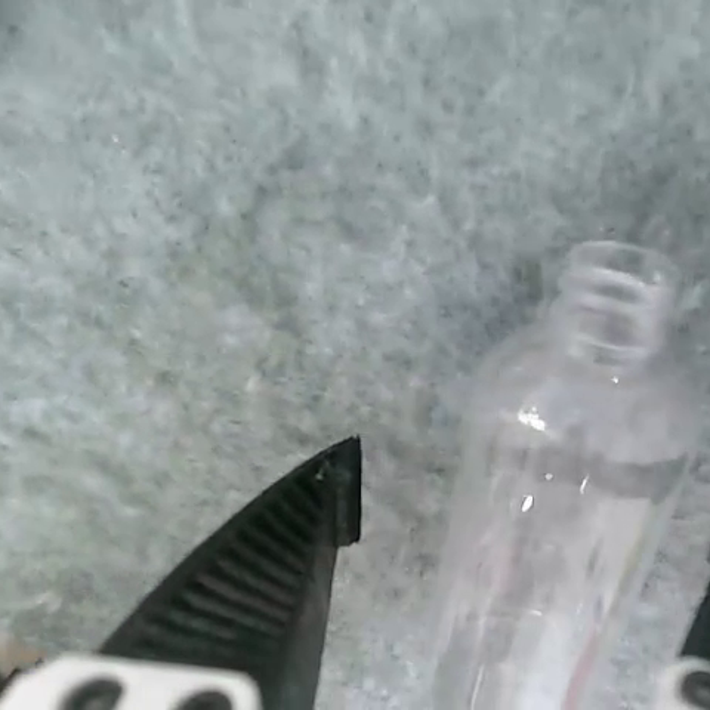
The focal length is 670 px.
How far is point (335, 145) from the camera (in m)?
0.126
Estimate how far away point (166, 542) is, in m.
0.185
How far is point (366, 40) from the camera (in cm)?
11.7
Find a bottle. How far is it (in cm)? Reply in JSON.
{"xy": [582, 422], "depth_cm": 13.6}
